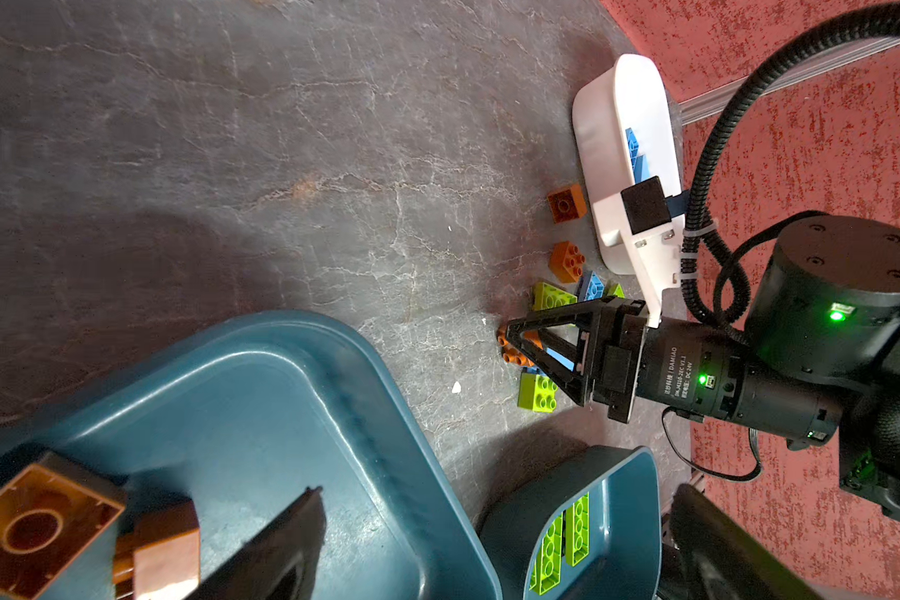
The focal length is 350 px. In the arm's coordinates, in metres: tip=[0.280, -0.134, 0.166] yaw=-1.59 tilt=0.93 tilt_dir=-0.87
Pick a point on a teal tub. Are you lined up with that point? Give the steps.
Teal tub: at (305, 407)
Where the gripper would land if lowered straight down: (301, 421)
Offset right in the image ≈ 0.002 m
Offset up in the image ≈ 0.007 m
Image right, in the arm's axes = (cos(yaw), sin(yaw)) = (cos(-1.59), sin(-1.59)) = (-0.019, -1.000)
Image up, in the arm's axes = (-sin(yaw), cos(yaw)) = (1.000, -0.019)
Move = offset right × image right + offset up × image up = 0.002 × (-0.019, -1.000) + 0.007 × (1.000, -0.019) = (0.007, -0.002) m
New position = tip + move = (0.280, -0.134) + (0.007, -0.002) = (0.287, -0.136) m
Length of the move = √(0.007² + (-0.002)²) = 0.007 m
Lined up (within 0.02 m)? 0.007 < 0.02, so yes
